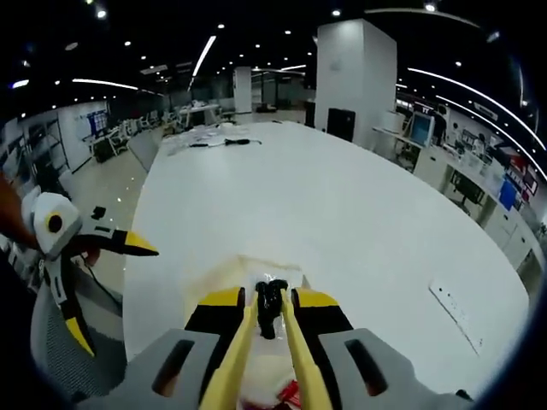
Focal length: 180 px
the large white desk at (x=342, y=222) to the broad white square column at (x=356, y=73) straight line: 266.0 cm.
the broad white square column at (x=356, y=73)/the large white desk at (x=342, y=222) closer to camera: The large white desk.
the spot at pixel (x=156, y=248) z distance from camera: 34.9 cm.
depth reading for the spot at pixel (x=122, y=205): 200.4 cm.
